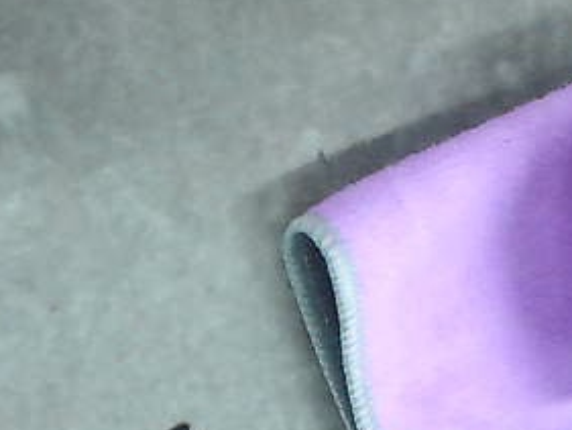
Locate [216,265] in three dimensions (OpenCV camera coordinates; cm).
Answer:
(-1.8, 1.3, 24.5)

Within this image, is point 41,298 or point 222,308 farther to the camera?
point 222,308

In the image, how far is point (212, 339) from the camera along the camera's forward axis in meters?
0.246

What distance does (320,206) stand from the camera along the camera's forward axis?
242 mm

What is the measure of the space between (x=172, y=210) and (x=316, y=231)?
37 mm

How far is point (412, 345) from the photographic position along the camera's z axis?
0.826 ft

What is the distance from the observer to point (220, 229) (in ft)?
0.806

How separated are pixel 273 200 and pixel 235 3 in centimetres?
5.2

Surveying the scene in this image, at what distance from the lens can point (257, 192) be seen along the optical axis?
0.250 meters

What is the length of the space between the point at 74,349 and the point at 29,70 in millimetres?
66

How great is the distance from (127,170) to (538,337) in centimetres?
13.0

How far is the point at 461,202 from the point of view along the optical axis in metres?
0.254

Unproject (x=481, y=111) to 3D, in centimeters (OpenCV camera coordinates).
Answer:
(6.1, -3.3, 28.5)

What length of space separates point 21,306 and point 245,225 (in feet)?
0.190

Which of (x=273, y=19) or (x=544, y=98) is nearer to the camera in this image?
(x=273, y=19)

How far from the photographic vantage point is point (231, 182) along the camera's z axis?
0.247 meters

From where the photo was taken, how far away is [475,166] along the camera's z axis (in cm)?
25.6

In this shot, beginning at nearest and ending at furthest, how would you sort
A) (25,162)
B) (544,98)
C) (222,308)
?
(25,162) < (222,308) < (544,98)

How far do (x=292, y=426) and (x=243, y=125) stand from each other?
0.083 m

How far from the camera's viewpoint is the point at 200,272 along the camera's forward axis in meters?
0.244

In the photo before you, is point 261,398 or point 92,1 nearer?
point 92,1

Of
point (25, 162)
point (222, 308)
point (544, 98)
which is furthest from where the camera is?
point (544, 98)

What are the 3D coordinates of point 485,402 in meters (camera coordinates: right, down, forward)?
(0.059, 0.056, 0.269)
